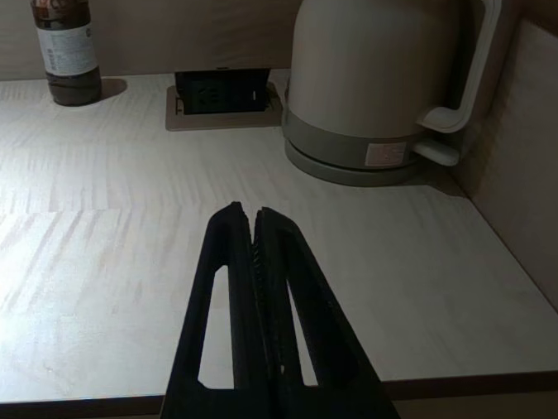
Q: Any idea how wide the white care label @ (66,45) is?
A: 59 mm.
